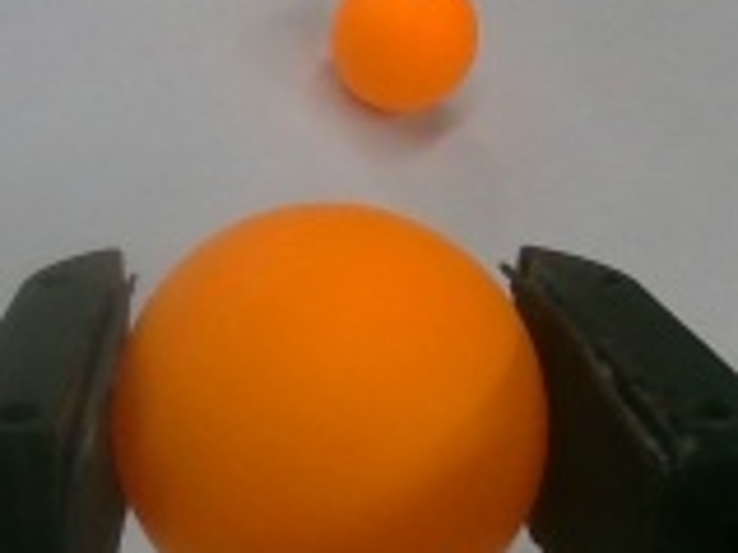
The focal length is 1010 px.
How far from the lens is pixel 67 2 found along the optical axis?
0.896ft

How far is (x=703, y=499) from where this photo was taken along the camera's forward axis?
72mm

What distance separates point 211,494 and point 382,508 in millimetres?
13

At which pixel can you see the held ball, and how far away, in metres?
(331,411), 0.070 metres

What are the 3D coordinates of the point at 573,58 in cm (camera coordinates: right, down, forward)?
(6.5, -7.1, 33.8)

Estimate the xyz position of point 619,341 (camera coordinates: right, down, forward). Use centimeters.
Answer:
(1.8, 0.5, 7.9)

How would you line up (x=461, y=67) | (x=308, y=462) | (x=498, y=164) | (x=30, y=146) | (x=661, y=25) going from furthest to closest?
(x=661, y=25), (x=498, y=164), (x=461, y=67), (x=30, y=146), (x=308, y=462)

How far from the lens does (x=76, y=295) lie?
89 mm

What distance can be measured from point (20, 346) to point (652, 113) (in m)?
0.29

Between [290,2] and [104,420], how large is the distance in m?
0.24

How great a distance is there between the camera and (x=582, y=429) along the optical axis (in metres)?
0.08

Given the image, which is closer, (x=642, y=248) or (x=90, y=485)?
(x=90, y=485)

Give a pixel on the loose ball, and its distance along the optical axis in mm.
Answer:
(401,30), 265 mm

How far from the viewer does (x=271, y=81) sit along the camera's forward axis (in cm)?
28.5

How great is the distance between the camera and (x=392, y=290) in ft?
0.24

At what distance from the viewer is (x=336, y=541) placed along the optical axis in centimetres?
7.4

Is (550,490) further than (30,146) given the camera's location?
No

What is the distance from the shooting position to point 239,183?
0.854ft

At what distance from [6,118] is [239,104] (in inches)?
2.51
